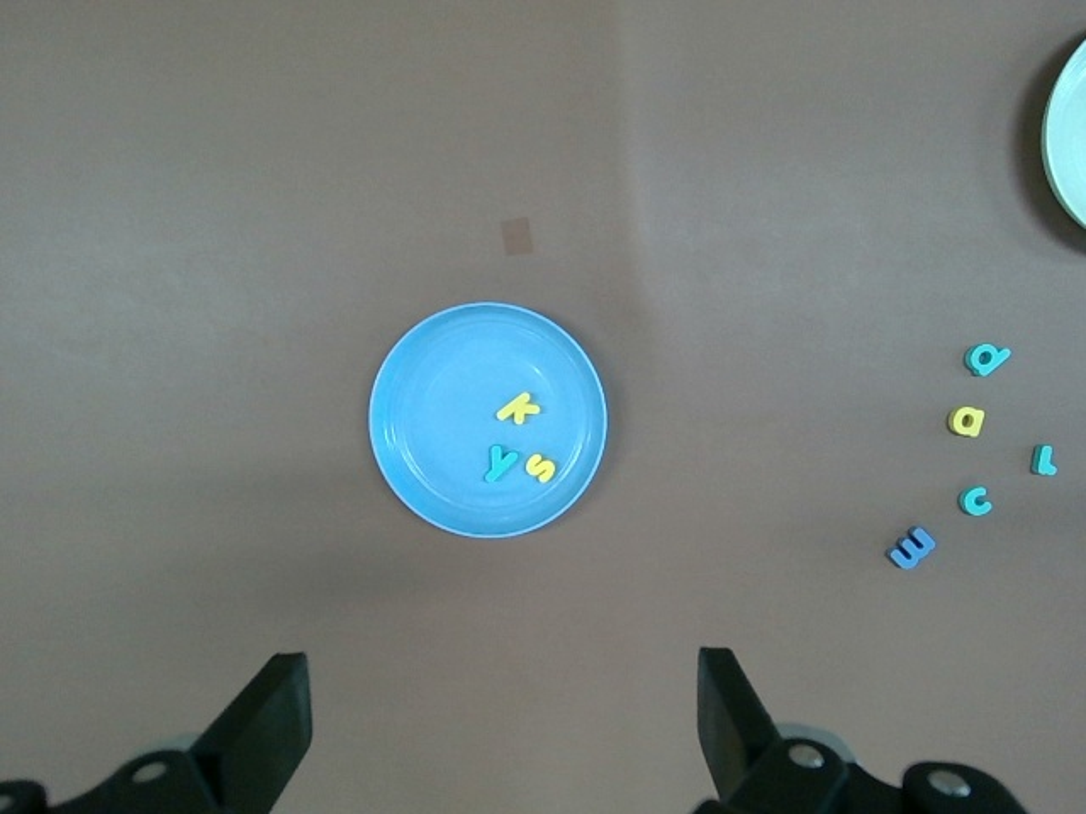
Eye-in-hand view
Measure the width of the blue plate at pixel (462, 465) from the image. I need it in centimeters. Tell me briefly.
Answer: To fit around the blue plate at pixel (462, 465), the fingers should spread 19.7 centimeters.
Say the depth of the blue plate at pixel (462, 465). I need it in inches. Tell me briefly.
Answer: Measured from the camera, the blue plate at pixel (462, 465) is 22.4 inches away.
